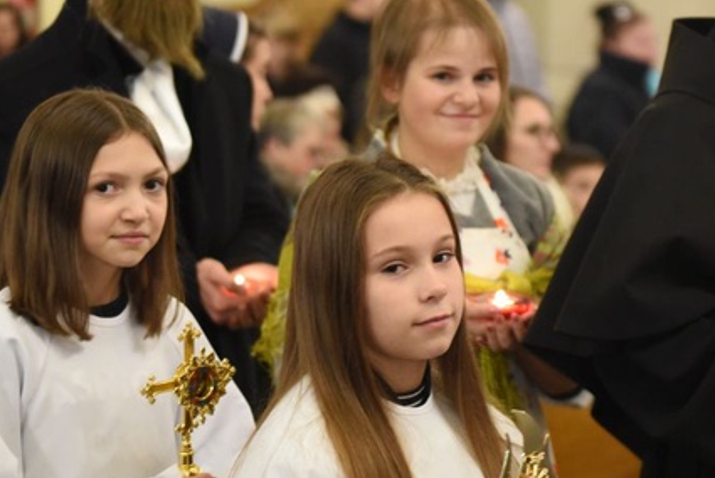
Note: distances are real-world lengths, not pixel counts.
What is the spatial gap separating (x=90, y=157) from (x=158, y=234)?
0.21 meters

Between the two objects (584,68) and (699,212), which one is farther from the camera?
(584,68)

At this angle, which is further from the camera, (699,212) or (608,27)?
(608,27)

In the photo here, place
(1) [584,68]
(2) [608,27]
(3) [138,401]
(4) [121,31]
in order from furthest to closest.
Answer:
(1) [584,68], (2) [608,27], (4) [121,31], (3) [138,401]

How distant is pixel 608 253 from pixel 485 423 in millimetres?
808

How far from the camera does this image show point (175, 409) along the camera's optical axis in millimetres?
3414

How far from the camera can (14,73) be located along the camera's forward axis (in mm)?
4423

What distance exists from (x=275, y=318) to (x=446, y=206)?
103 centimetres

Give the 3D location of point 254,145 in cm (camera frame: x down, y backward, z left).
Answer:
(-26, -482, 29)

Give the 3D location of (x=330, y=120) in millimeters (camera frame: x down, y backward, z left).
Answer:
(-524, -7584, 119)

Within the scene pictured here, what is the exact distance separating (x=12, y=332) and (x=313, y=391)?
67 cm

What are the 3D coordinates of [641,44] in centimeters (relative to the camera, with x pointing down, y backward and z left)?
(-114, -1009, -167)

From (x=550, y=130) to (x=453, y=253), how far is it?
13.4ft

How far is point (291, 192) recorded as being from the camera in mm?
7166

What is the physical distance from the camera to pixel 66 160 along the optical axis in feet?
10.8

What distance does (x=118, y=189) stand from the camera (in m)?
3.33

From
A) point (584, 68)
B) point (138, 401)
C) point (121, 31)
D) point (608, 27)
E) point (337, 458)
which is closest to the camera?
point (337, 458)

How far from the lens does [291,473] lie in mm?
2771

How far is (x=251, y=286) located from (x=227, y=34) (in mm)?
1224

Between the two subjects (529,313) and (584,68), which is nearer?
(529,313)

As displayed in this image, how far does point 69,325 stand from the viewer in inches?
129

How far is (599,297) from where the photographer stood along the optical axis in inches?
144

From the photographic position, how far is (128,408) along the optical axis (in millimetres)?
3318
